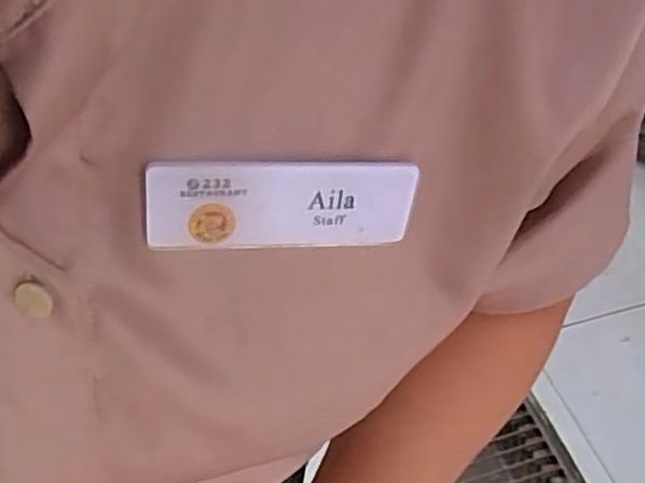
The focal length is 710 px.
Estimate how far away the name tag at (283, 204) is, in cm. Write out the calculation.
Endpoints: (145, 204), (412, 204)
True span ≈ 7.4 cm
Span in pixels = 412 - 145 = 267 px
Depth = focal length * true span / span in pixels = 710 * 7.4 / 267 = 19.7 cm
